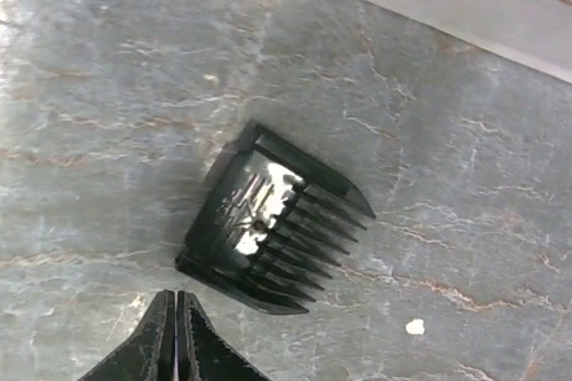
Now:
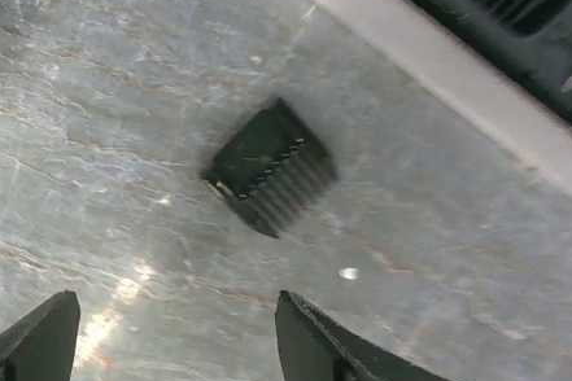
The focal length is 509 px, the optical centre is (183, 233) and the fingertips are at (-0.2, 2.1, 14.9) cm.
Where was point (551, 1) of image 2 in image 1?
out of view
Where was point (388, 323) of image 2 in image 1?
[486, 372]
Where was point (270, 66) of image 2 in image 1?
[235, 83]
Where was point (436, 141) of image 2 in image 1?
[506, 120]
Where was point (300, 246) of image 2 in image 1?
[340, 311]
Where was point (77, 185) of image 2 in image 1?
[13, 315]
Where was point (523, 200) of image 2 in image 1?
out of view
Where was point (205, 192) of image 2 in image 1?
[188, 278]
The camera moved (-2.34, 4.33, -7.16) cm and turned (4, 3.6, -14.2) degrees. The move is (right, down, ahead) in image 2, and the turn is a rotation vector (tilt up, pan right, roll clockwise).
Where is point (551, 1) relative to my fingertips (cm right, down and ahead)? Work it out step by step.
Match in image 1: out of view, so can't triangulate
Depth ≈ 17.2 cm
Right of the camera ≈ 12.6 cm
Down from the camera ≈ -7.9 cm
From the fingertips = (right, down, depth) - fingertips = (12.6, -7.9, 17.2) - (-0.2, 2.1, 14.9) = (12.8, -10.0, 2.3) cm
Is that point where the fingertips would close? no
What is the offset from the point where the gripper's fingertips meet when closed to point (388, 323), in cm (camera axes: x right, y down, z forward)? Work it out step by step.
Match in image 1: (486, 372)
Lens distortion: small
With the camera's turn undone = (486, 372) rotated by (-4, -3.6, 14.2) degrees = (405, 472)
Parallax in y = 472 - 323 = 149 px
Pixels from centre = 472 - 233 = 239 px
Depth = (focal length · move down - pixels from centre · move ahead) / parallax = (509 · 4.33 - 239 · (-7.16)) / 149 = (2203.97 - (-1711.24)) / 149 = 3915.21 / 149 = 26.3 cm
Right of the camera = (x - centre x) · depth / focal length = (388 - 183) · 26.3 / 509 = 10.6 cm
Down from the camera = (y - centre y) · depth / focal length = (323 - 233) · 26.3 / 509 = 4.7 cm
From the fingertips = (right, down, depth) - fingertips = (10.6, 4.7, 26.3) - (-0.2, 2.1, 14.9) = (10.8, 2.6, 11.4) cm
Is that point where the fingertips would close? no
